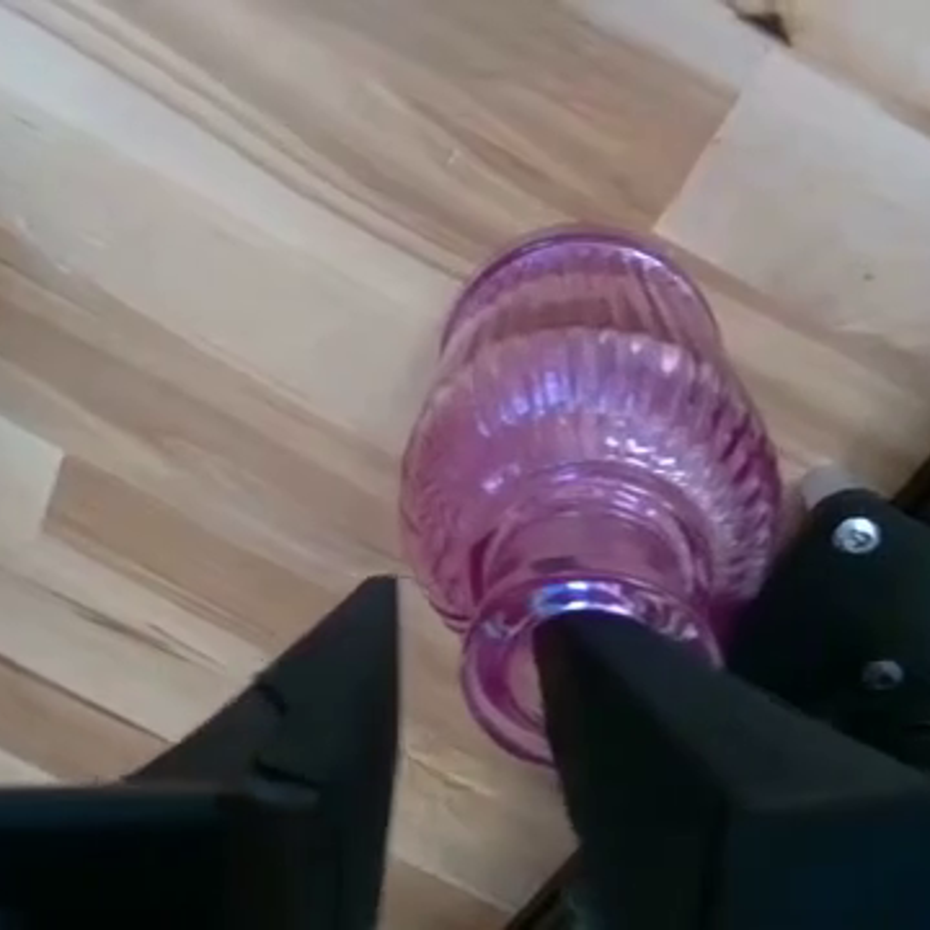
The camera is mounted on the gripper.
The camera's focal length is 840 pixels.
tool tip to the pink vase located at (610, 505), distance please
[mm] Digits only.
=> 21
